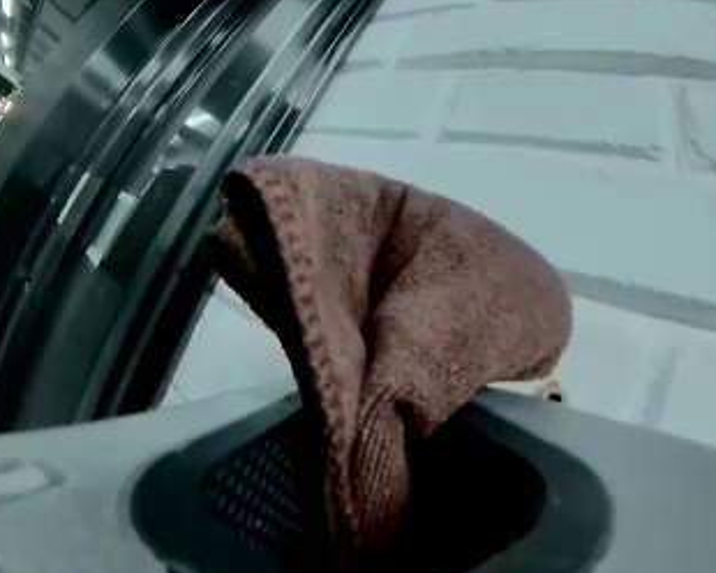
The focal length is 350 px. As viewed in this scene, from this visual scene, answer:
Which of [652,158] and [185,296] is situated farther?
[185,296]

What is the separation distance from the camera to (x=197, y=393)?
20.4 centimetres

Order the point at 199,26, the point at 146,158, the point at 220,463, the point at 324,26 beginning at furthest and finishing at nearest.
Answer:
1. the point at 199,26
2. the point at 146,158
3. the point at 324,26
4. the point at 220,463

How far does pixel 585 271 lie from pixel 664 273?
0.031 m

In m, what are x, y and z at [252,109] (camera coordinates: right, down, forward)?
(-0.075, -0.118, 0.215)

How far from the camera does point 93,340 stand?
203mm

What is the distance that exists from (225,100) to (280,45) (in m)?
0.060

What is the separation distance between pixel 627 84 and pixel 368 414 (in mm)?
190

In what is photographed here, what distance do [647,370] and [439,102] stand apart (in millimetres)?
170

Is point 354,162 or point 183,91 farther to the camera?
point 183,91

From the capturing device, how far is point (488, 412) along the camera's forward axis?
7.9 cm

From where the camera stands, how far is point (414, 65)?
202 mm

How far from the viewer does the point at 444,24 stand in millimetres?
201

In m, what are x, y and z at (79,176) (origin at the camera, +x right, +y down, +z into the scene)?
(-0.896, -0.298, 0.919)

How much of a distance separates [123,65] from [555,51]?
2144 mm

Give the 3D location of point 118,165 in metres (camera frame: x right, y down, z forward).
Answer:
(-0.707, -0.318, 0.874)

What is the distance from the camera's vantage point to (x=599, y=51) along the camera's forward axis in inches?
5.45

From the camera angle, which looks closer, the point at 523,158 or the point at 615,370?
the point at 615,370

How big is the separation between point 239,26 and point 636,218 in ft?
4.201

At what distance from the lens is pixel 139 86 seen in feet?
3.112

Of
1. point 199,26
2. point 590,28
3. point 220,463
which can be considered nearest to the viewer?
point 220,463

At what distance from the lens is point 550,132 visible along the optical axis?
144 millimetres

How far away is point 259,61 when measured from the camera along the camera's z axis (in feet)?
0.732
